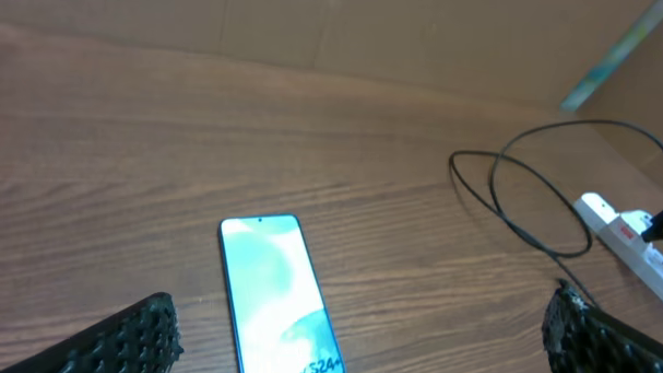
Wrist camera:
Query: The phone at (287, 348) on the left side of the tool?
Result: Yes.
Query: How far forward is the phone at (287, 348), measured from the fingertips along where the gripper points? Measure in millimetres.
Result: About 115 millimetres along the axis.
